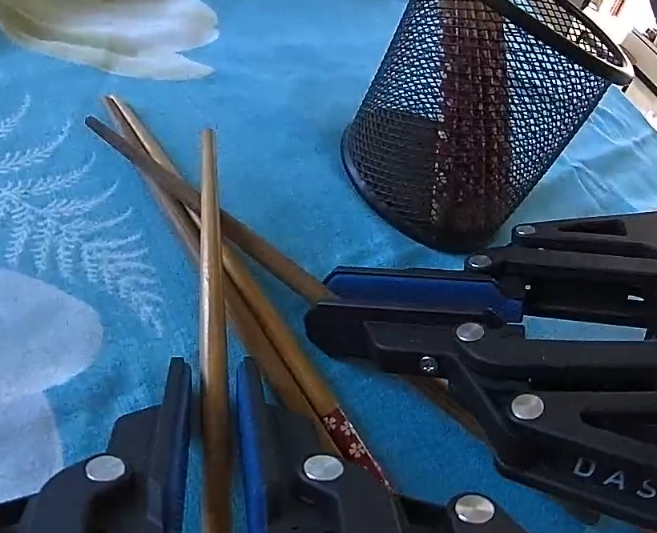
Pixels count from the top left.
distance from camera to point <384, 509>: 72 mm
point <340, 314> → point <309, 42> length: 182 mm
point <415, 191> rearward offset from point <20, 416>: 83 mm
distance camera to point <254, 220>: 169 mm
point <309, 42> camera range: 257 mm
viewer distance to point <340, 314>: 139 mm
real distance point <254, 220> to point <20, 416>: 100 mm
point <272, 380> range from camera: 137 mm
